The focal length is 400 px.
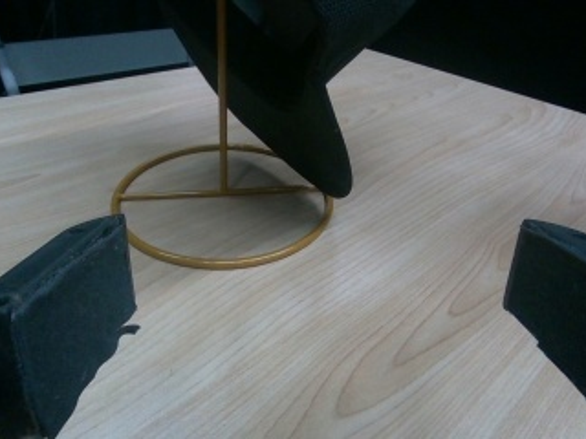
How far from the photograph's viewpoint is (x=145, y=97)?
454 millimetres

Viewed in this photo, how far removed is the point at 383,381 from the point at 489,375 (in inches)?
2.04

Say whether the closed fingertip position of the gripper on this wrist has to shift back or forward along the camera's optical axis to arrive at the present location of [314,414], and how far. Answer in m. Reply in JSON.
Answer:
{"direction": "forward", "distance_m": 0.054}

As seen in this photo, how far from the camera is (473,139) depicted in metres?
0.413

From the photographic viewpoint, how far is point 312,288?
0.227 m

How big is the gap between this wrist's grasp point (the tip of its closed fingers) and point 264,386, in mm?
93

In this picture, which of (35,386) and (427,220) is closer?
(35,386)

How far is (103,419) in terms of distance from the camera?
15.9cm

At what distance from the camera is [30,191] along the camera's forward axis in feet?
0.938

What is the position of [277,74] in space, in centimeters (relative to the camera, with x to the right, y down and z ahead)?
(-1.0, -8.9, 24.4)

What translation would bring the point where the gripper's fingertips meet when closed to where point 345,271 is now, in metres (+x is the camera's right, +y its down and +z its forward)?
(0.025, 0.024, 0.126)

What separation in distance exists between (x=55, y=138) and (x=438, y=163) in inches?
13.83

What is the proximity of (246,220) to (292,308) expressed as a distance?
8.2 cm

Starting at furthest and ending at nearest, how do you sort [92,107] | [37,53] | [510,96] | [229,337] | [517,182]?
[37,53] → [510,96] → [92,107] → [517,182] → [229,337]

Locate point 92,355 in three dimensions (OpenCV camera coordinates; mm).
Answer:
(-37, 25, 73)

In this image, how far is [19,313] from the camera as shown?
5.4 centimetres

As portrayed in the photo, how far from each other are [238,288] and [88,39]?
5.501 ft

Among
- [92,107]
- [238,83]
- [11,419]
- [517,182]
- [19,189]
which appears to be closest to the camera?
[11,419]

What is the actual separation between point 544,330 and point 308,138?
16.2 centimetres

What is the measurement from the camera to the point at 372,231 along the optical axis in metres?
0.274

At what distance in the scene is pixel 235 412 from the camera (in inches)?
6.53

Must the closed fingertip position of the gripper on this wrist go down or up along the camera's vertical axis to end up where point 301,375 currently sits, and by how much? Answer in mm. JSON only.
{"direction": "down", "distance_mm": 64}

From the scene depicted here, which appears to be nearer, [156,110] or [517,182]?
[517,182]

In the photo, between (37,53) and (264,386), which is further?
(37,53)

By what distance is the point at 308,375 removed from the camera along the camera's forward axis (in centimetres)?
18.2

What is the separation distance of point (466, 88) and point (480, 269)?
1.286ft

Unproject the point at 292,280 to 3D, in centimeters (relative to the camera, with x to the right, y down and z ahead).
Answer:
(-0.1, 3.6, 23.1)
